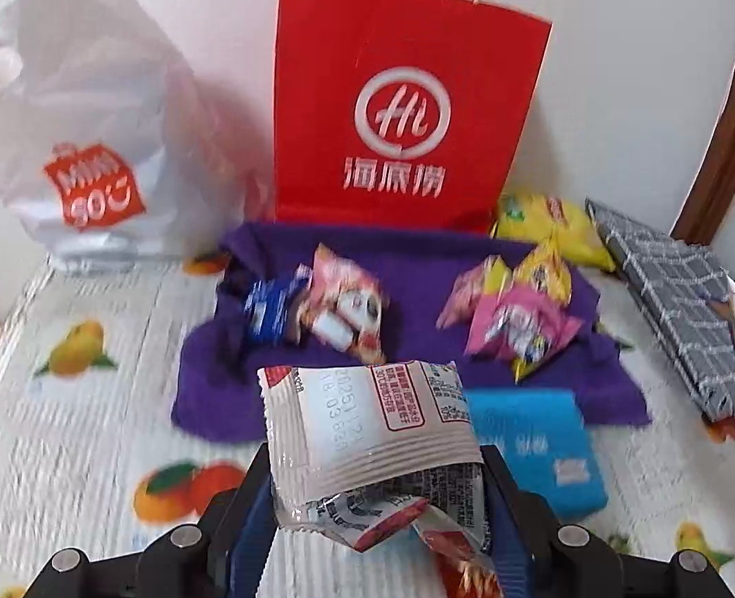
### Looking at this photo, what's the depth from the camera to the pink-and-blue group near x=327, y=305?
I'd estimate 0.305 metres.

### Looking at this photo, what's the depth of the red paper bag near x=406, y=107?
I'd estimate 0.349 metres.

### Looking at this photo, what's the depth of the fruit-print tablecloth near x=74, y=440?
I'd estimate 0.245 metres.

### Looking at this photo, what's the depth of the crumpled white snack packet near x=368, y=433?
I'd estimate 0.093 metres.

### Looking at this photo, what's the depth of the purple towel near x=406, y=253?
I'd estimate 0.430 metres.

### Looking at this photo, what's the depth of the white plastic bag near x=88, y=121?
I'd estimate 0.260 metres.

